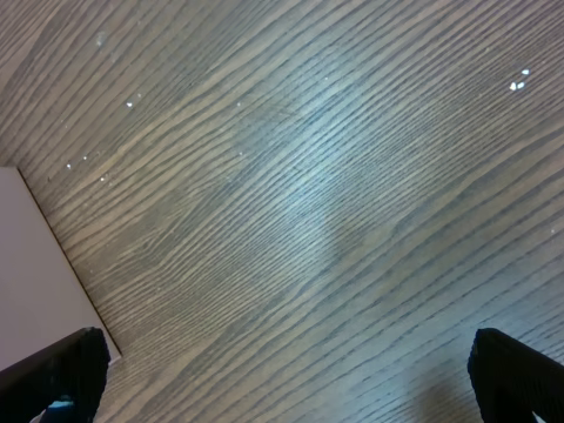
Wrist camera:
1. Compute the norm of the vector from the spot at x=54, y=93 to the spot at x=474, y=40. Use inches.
Close to 12.4 in.
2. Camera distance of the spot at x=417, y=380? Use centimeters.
26.0 cm from the camera.
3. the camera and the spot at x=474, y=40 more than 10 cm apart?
yes
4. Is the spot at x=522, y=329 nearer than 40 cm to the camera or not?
yes
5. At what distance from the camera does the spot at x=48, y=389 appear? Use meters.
0.074 m, roughly.
